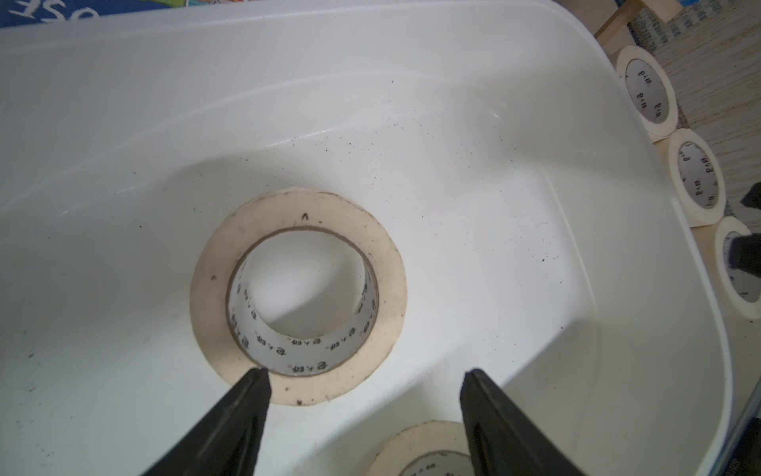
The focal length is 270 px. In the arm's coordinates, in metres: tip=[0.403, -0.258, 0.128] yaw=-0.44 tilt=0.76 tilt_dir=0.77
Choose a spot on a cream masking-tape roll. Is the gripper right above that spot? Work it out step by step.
Cream masking-tape roll: pixel (300, 210)
Going straight down, the gripper lands at: (346, 357)
Gap right in the image ≈ -0.028 m
Gap up in the image ≈ 0.066 m
Image right, in the arm's axes = (cos(yaw), sin(yaw)) = (cos(-0.44), sin(-0.44)) = (0.905, -0.426)
Image up, in the arm's axes = (-sin(yaw), cos(yaw)) = (0.426, 0.905)
Move = gap right · image right + gap up · image up = -0.028 · (0.905, -0.426) + 0.066 · (0.426, 0.905) = (0.003, 0.072) m
Goal = tip + move = (0.403, -0.258) + (0.003, 0.072) = (0.406, -0.186) m
Distance to move = √(0.003² + 0.072²) = 0.072 m
Lined up (within 0.02 m)? 0.072 ≥ 0.02, so no
